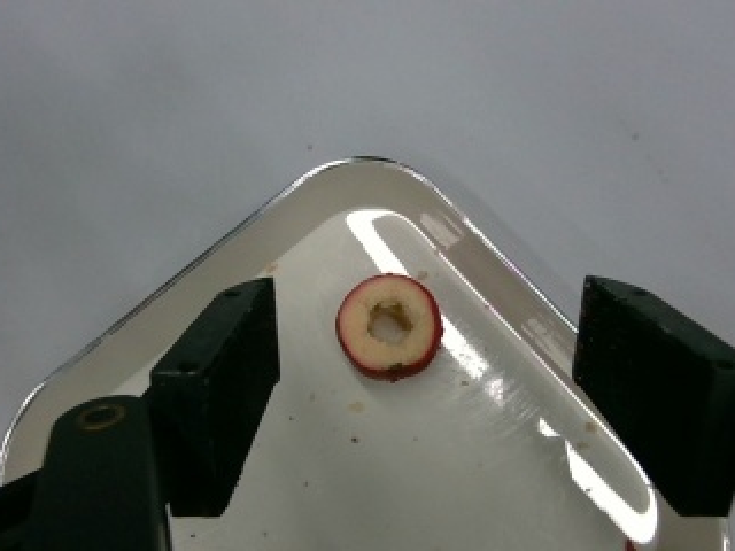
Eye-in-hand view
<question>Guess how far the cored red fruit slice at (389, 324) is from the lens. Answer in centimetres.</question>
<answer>~14.1 centimetres</answer>
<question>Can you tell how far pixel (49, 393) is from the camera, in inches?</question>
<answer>~5.7 inches</answer>
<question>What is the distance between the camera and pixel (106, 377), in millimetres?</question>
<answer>~154 millimetres</answer>
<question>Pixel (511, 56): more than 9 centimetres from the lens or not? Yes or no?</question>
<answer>yes</answer>
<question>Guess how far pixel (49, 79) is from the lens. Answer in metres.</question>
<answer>~0.201 metres</answer>
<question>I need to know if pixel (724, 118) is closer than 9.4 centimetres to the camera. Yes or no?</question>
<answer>no</answer>
